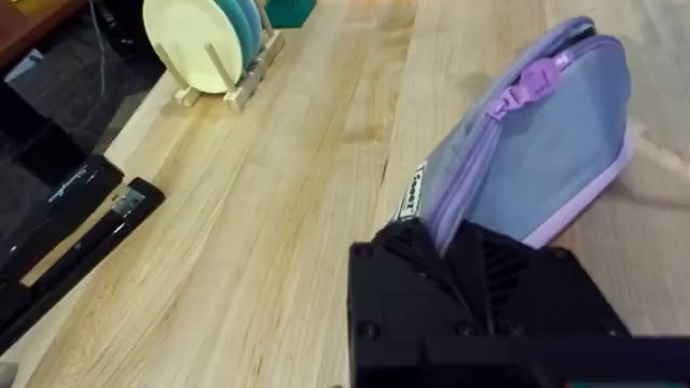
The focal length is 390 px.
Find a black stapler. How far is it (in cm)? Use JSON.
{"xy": [94, 209], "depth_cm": 32.8}
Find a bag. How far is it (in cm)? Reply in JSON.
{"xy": [535, 151], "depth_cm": 21.5}
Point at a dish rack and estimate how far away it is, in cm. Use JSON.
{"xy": [243, 87], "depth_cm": 42.5}
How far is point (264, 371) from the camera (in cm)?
25.2
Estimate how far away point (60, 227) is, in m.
0.313
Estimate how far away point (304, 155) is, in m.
0.362
